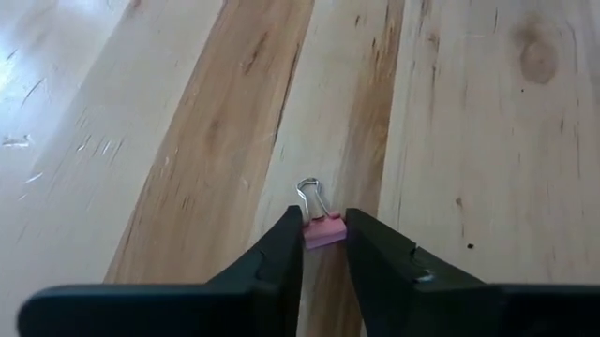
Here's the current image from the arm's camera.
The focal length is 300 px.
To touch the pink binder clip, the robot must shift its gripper 2 mm to the left, 1 mm down and 3 mm back.
